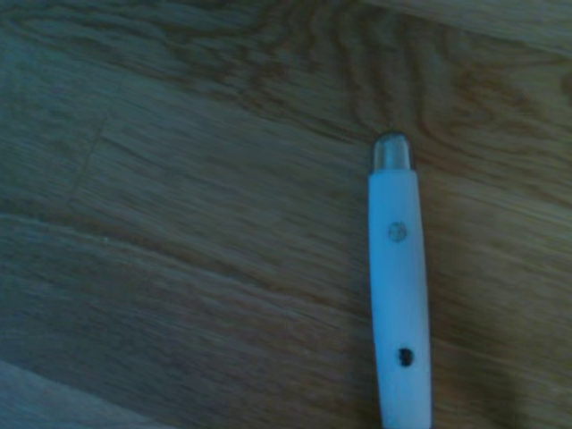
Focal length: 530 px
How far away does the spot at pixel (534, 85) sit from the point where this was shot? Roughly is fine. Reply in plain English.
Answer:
I'd say 7 inches.
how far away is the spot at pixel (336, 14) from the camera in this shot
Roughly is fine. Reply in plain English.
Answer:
8 inches, roughly.
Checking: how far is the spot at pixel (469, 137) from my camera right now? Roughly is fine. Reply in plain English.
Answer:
7 inches, roughly.
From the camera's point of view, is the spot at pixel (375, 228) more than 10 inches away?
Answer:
nope
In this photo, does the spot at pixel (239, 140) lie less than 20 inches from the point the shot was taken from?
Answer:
yep
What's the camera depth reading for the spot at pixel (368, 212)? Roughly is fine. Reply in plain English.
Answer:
7 inches.
